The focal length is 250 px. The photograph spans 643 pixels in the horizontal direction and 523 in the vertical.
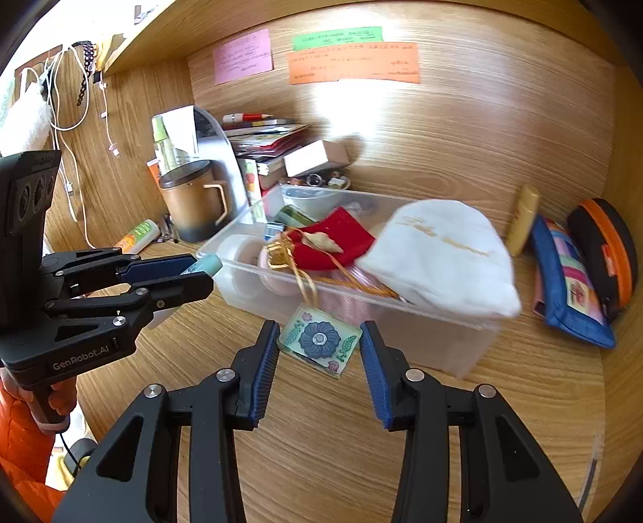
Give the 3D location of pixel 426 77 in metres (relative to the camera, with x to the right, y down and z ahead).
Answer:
(0.145, -0.252, 0.234)

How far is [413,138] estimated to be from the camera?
30.2cm

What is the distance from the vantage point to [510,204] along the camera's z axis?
10.83 inches

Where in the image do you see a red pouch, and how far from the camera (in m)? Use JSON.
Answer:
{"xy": [351, 236], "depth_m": 0.202}

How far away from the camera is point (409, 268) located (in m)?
0.146

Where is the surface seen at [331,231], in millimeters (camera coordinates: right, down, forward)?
(13, -33, 222)

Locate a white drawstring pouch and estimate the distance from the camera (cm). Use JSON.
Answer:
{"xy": [438, 258], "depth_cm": 14.7}

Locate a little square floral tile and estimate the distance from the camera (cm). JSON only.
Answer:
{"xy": [320, 340], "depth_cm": 11.1}

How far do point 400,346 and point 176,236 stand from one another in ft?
1.307

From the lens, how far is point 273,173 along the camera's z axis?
353mm

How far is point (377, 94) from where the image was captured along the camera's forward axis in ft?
0.927

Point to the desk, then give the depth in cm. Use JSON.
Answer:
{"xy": [322, 423], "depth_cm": 16.1}

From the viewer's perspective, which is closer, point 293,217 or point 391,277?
point 391,277

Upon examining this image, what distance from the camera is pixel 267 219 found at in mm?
307

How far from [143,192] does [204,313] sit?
0.335 metres

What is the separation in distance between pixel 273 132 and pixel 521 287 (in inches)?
15.88

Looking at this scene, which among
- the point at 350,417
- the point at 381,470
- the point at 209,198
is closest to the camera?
the point at 381,470

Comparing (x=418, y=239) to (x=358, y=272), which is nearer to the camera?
(x=418, y=239)

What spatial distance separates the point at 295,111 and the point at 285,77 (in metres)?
0.066

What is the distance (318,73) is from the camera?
296 mm

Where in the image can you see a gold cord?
(306, 286)

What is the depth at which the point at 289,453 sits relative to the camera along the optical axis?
143mm
